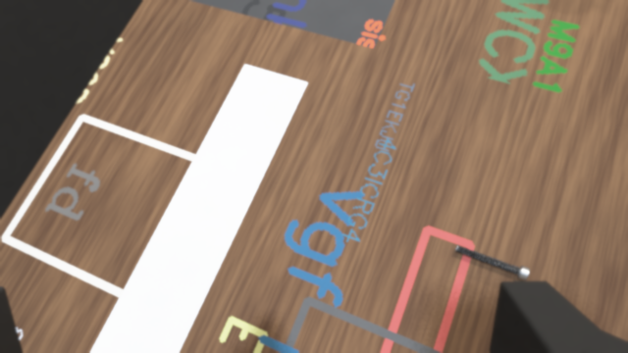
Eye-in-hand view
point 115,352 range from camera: 8.4 inches
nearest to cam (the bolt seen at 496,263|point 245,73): the bolt seen at 496,263
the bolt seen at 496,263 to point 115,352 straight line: 7.1 inches
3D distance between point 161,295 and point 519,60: 8.7 inches
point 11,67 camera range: 19.9 inches
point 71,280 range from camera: 9.0 inches
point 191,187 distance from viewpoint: 9.4 inches
